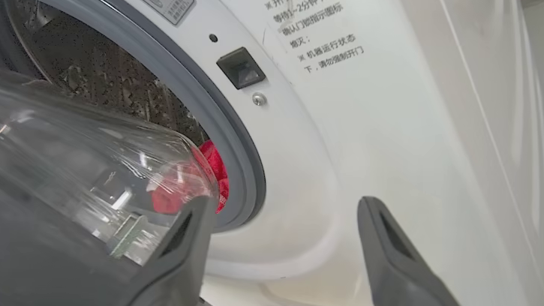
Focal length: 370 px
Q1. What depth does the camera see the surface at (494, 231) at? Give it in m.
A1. It's about 0.225 m away.

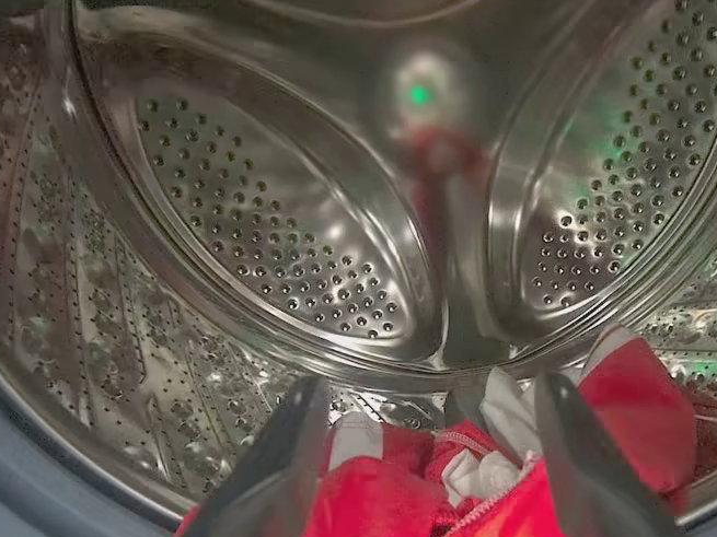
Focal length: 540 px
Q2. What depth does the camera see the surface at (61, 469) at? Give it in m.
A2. It's about 0.208 m away.

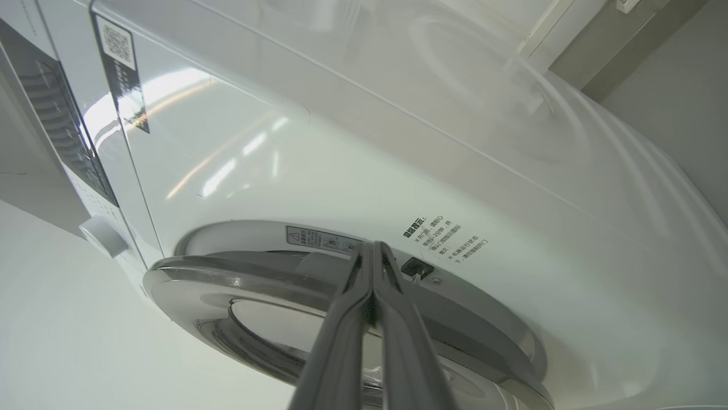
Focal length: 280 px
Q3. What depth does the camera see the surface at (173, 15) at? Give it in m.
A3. It's about 0.132 m away.

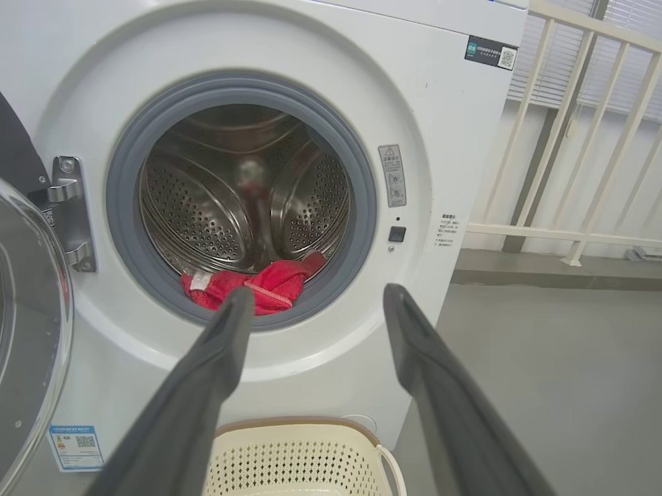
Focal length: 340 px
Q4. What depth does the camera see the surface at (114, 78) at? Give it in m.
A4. It's about 0.327 m away.

